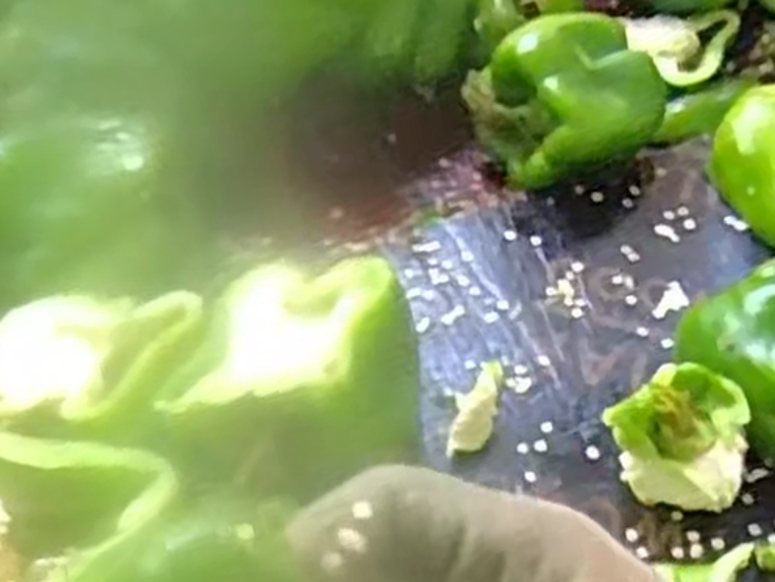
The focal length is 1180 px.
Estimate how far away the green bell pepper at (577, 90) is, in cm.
56.3
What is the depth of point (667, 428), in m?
0.43
